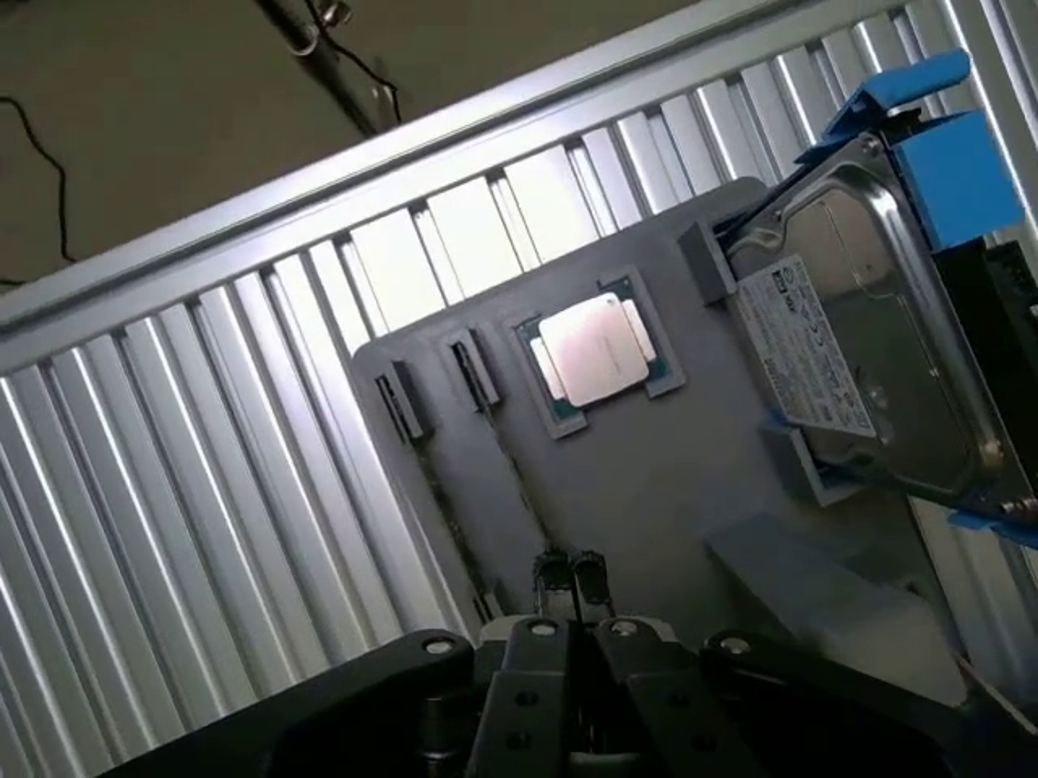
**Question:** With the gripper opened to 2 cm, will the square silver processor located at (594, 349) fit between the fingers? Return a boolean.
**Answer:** False

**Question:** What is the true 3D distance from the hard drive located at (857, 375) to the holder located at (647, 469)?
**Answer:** 11.7 cm

